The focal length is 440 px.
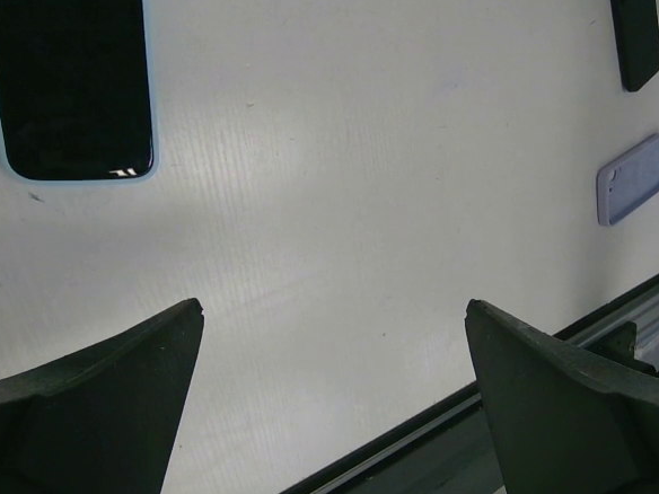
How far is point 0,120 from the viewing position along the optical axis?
22.0 centimetres

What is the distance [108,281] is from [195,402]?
105mm

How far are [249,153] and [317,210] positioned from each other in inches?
2.55

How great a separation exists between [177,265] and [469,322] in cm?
19.8

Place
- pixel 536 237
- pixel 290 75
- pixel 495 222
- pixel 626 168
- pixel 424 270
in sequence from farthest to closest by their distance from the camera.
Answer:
pixel 626 168
pixel 536 237
pixel 495 222
pixel 424 270
pixel 290 75

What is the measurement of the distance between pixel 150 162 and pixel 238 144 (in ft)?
0.188

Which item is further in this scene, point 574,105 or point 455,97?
point 574,105

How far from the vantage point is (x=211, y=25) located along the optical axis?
0.868 ft

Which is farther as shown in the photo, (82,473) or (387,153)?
(387,153)

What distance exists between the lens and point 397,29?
33.1cm

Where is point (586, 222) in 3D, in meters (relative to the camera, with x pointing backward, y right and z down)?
(-0.515, 0.303, -0.029)

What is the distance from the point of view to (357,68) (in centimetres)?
32.0

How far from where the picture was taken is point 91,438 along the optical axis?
8.4 cm

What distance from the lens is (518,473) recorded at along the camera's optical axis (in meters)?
0.105

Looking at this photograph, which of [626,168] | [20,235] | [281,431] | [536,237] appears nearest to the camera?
[20,235]

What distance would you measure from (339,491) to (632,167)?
0.504 meters

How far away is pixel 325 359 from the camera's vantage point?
0.357 meters

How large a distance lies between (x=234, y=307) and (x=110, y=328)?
3.07 inches

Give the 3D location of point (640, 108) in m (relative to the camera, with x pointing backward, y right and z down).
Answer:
(-0.527, 0.375, -0.167)

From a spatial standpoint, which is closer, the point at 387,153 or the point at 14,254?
the point at 14,254

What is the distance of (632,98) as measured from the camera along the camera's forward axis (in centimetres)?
51.3

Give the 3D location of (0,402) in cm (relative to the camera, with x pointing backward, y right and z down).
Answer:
(-6.7, -5.0, 2.4)

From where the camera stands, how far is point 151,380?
4.31 inches
